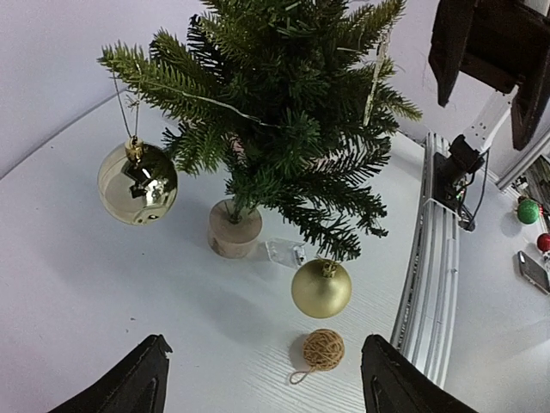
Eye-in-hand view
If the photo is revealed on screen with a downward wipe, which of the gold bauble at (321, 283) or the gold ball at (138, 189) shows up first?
the gold ball
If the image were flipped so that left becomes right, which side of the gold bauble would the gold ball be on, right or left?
right
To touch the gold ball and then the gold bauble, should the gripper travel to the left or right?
right
